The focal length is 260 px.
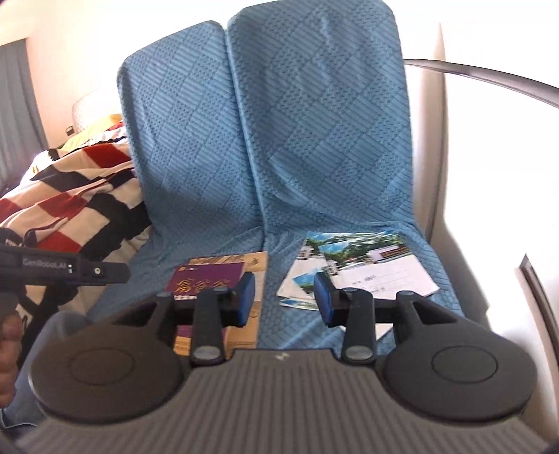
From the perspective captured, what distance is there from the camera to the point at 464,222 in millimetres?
436

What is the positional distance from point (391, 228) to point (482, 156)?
25.2cm

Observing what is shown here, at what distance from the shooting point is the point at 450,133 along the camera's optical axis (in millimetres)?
425

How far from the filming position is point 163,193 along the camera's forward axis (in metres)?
0.605

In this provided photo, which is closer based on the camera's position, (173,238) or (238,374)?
(238,374)

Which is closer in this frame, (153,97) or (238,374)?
(238,374)

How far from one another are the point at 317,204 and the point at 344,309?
45.0 cm

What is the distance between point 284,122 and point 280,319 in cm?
35.3

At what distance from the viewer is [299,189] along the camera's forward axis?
0.515m

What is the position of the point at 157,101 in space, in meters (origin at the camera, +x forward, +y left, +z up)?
(0.501, 0.288, 0.274)

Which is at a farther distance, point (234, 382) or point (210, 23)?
point (210, 23)

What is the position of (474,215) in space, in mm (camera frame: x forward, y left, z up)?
(390, -367, 8)

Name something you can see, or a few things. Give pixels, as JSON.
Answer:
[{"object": "grey curtain", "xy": [14, 98]}]

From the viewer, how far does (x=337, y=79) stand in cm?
39.3

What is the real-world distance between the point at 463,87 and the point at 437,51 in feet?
0.364

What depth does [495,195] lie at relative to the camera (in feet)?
1.022

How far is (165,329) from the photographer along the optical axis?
68mm

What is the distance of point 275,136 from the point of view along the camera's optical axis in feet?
1.523
